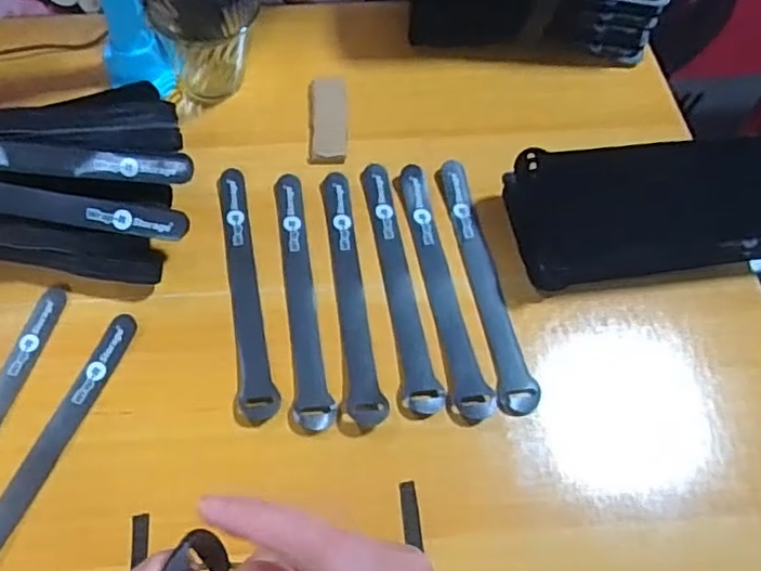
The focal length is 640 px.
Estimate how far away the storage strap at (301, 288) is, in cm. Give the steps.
Endpoints: (296, 177), (315, 434)
Physical span ~ 18.2 cm
Span in pixels = sqrt((315 - 296)**2 + (434 - 177)**2) = 258 px
Depth = focal length * physical span / span in pixels = 640 * 18.2 / 258 = 45.1 cm
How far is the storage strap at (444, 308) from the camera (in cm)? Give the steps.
Endpoints: (414, 165), (477, 424)
Physical span ~ 18.9 cm
Span in pixels = sqrt((477 - 414)**2 + (424 - 165)**2) = 267 px
Depth = focal length * physical span / span in pixels = 640 * 18.9 / 267 = 45.3 cm
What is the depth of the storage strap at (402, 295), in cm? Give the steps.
Endpoints: (366, 168), (427, 418)
Physical span ~ 18.4 cm
Span in pixels = sqrt((427 - 366)**2 + (418 - 168)**2) = 257 px
Depth = focal length * physical span / span in pixels = 640 * 18.4 / 257 = 45.8 cm
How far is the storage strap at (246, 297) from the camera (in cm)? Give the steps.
Endpoints: (240, 171), (259, 425)
Physical span ~ 18.1 cm
Span in pixels = sqrt((259 - 240)**2 + (425 - 171)**2) = 255 px
Depth = focal length * physical span / span in pixels = 640 * 18.1 / 255 = 45.4 cm
